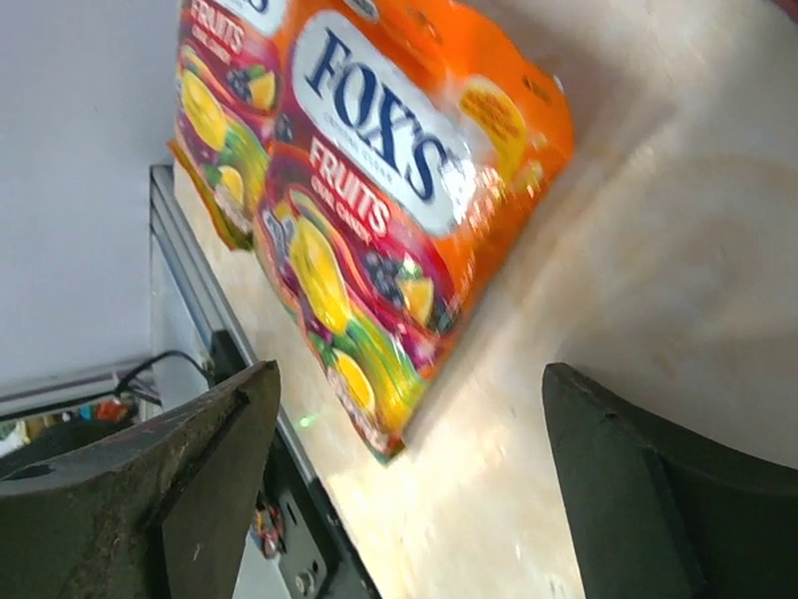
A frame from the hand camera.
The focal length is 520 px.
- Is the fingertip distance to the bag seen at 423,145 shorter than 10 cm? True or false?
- true
